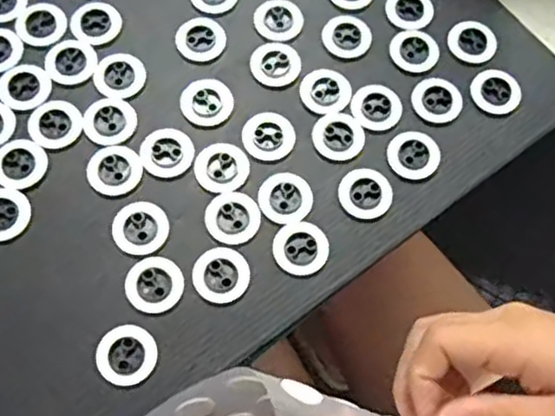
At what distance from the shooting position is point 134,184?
0.367 m

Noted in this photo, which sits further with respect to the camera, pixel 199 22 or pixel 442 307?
pixel 442 307

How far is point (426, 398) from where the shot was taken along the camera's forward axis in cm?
30.2

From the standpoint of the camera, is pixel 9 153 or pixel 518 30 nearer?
pixel 9 153

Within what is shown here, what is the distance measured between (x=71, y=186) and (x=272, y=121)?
4.43 inches

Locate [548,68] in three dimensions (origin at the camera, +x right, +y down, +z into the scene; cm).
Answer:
(16.1, -8.3, 40.9)

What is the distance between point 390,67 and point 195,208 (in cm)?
14.1

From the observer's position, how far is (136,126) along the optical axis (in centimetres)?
38.0

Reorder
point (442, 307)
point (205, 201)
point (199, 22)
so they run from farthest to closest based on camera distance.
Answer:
point (442, 307) → point (199, 22) → point (205, 201)

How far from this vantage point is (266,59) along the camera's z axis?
15.65 inches

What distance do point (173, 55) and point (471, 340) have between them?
227mm

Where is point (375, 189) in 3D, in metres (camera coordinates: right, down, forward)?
(0.053, -0.010, 0.369)

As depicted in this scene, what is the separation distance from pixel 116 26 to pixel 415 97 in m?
0.177

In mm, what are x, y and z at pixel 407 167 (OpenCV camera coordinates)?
(71, -22, 376)

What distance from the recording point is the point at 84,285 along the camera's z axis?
344mm

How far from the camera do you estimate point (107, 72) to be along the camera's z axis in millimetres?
389

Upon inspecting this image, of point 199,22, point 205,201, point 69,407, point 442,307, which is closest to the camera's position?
point 69,407

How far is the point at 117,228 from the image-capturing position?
356 mm

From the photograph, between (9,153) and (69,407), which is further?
(9,153)

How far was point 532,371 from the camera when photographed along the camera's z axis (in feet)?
0.942

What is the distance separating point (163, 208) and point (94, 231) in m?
0.037

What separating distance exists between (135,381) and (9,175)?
0.128 m

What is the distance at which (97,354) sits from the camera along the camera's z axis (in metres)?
0.331
